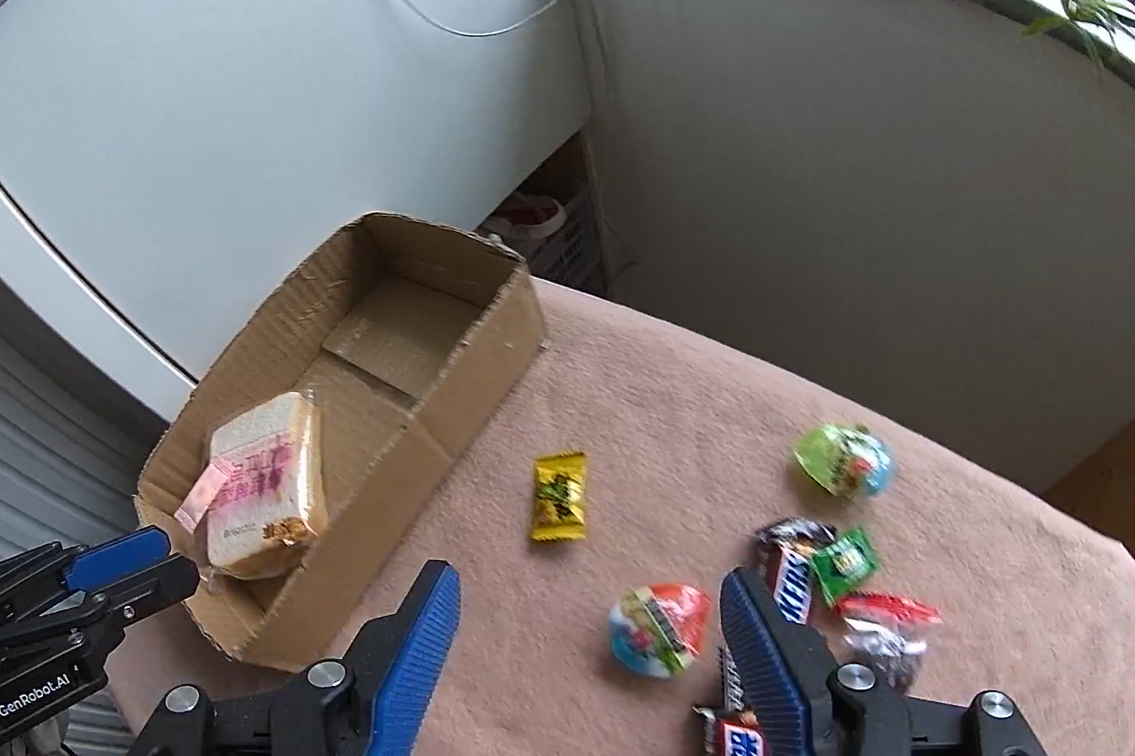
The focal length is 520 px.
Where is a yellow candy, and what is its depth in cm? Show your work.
Pixel: (560, 496)
Endpoints: (533, 497), (585, 498)
Apparent size = √((585 - 533)² + (498 - 497)²) = 52 px
Actual size ≈ 2.7 cm
Distance = focal length · actual size / apparent size = 520 · 2.7 / 52 = 27.0 cm
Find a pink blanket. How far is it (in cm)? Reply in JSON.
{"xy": [668, 431], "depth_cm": 27.5}
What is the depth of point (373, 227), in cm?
32.3
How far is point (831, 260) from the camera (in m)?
0.66
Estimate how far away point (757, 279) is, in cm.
78.1
